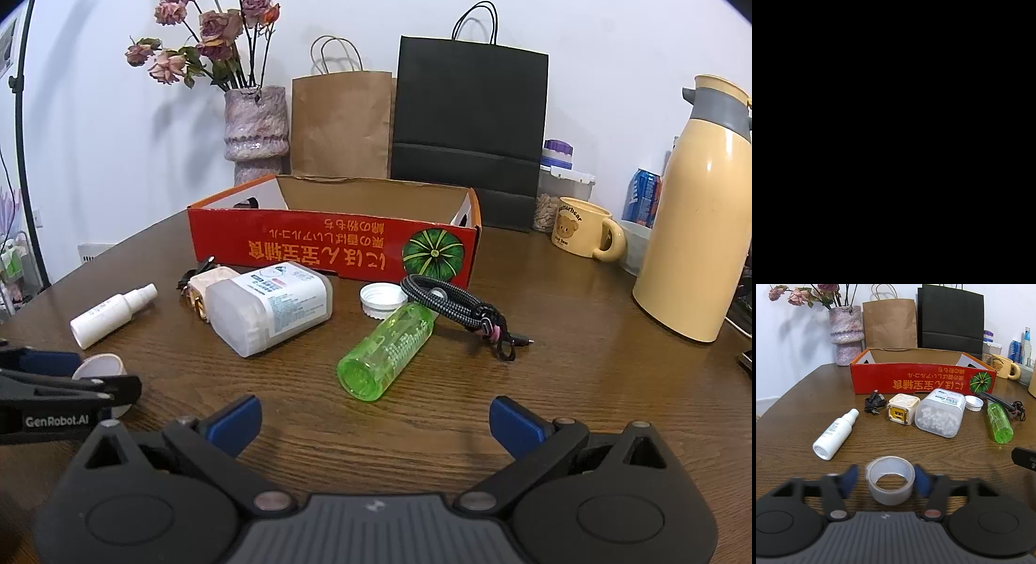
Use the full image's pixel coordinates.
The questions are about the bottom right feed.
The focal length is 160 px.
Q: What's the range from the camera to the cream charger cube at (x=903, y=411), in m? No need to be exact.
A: ~0.24 metres
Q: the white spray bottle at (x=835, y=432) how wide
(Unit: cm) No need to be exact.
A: ~3 centimetres
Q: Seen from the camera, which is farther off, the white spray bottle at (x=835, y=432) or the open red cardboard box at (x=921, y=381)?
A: the open red cardboard box
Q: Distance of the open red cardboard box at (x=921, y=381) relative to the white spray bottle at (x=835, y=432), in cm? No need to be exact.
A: ~21 centimetres
